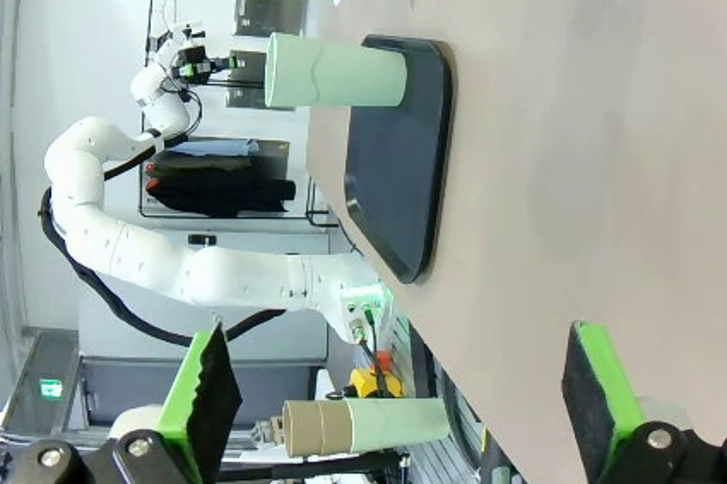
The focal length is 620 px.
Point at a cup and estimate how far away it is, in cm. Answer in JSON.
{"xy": [308, 74], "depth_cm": 67.7}
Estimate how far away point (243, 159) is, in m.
4.46
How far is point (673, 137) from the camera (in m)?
0.32
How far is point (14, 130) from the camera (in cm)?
390.8
